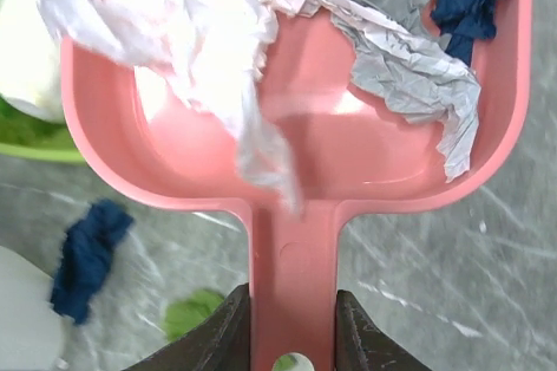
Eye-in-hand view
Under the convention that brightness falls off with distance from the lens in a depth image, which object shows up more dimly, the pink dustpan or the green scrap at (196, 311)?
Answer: the green scrap
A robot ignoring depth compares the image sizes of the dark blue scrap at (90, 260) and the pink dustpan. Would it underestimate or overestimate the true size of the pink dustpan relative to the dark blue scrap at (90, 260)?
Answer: overestimate
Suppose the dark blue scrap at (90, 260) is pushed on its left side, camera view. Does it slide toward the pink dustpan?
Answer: yes
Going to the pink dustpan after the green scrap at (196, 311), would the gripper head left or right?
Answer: right
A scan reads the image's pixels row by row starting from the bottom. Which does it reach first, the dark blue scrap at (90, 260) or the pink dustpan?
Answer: the dark blue scrap
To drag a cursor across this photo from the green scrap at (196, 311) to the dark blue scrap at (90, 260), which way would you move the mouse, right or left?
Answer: left
